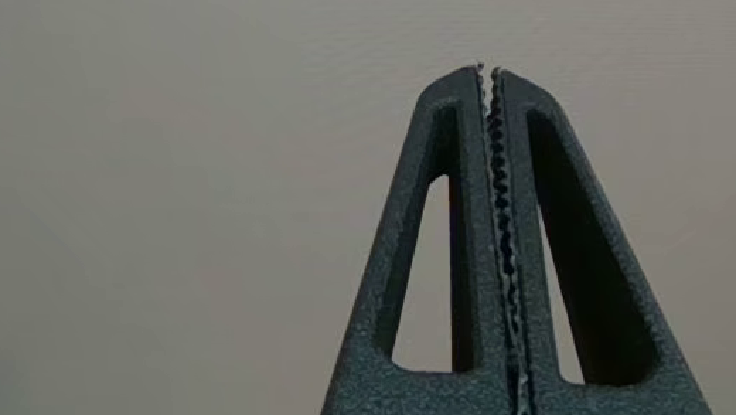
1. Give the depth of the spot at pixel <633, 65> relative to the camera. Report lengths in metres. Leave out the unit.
0.523
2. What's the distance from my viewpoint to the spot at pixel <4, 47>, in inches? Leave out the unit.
22.0
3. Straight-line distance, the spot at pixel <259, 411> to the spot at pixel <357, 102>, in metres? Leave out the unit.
0.265
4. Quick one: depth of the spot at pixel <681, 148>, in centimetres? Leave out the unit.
55.2
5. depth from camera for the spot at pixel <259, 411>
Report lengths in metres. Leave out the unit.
0.688
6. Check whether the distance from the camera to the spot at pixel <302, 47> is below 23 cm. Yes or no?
no
